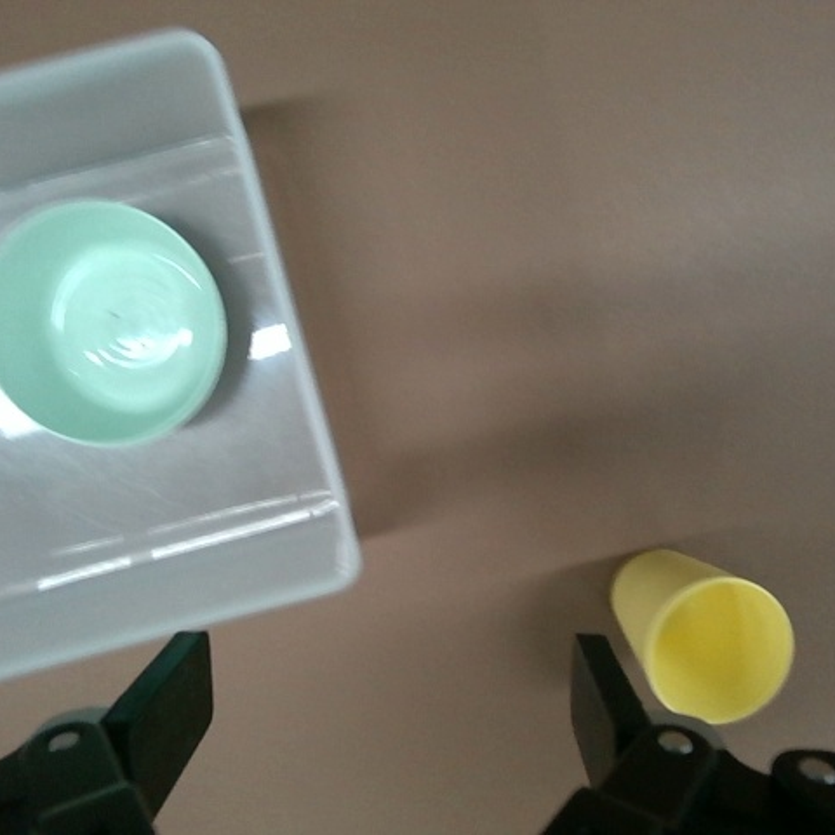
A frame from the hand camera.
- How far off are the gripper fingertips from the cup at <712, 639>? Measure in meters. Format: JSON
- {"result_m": 0.279}
